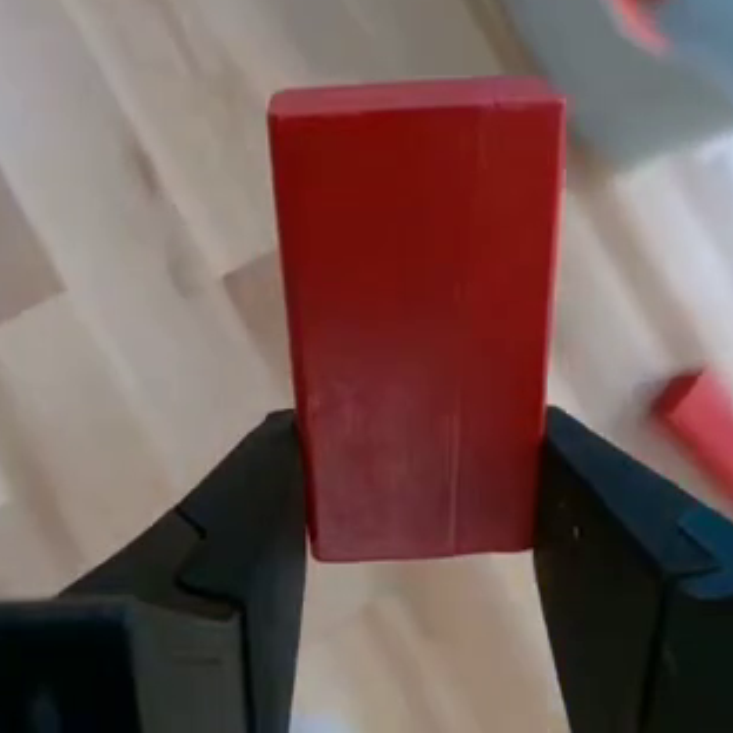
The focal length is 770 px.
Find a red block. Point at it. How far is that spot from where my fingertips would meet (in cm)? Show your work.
Where the fingertips would meet: pixel (410, 443), depth ≈ 10.9 cm
Red block: pixel (419, 165), depth ≈ 7.7 cm
Ahead = object depth - fingertip depth = 7.7 - 10.9 = -3.2 cm
Right of the fingertips ≈ -0.2 cm
Down from the fingertips ≈ -3.3 cm
Straight-line distance = sqrt(ahead^2 + right^2 + down^2) = sqrt((-3.2)^2 + (-0.2)^2 + (-3.3)^2) = 4.6 cm
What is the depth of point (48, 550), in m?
0.239
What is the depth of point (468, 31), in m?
0.299
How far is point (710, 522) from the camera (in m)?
0.071
